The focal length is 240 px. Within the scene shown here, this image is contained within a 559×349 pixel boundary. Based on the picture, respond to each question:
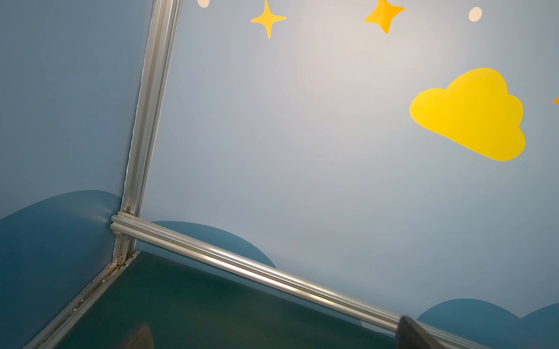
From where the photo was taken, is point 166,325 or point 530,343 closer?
point 166,325

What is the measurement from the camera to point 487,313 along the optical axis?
62.6cm

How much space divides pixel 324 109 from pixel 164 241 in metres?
0.43

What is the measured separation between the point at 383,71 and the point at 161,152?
461mm

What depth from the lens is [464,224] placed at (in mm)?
555

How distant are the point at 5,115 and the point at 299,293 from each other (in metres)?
0.55

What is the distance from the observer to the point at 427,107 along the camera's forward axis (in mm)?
486

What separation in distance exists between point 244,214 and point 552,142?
0.64 m

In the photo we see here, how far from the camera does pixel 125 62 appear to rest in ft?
1.34

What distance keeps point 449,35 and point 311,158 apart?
310 mm

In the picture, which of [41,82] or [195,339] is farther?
[195,339]

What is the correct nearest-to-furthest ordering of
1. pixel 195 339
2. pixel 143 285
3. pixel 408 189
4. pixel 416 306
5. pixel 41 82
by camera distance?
pixel 41 82
pixel 195 339
pixel 143 285
pixel 408 189
pixel 416 306

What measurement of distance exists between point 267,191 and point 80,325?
392 millimetres

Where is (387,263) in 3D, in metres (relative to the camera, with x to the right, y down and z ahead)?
(0.259, 0.204, 0.583)

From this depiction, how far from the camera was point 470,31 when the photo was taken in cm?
45.3

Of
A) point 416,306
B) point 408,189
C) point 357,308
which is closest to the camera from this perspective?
point 408,189

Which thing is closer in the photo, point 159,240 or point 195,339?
point 195,339

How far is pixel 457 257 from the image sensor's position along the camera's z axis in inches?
22.81

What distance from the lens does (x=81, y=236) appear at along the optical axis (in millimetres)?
402

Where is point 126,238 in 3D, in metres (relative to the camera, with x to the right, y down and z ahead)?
(-0.334, 0.130, 0.511)

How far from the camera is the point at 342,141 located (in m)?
0.50

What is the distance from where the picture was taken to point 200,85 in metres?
0.47

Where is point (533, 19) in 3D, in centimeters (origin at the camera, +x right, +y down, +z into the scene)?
(43.0, -24.4, 44.9)
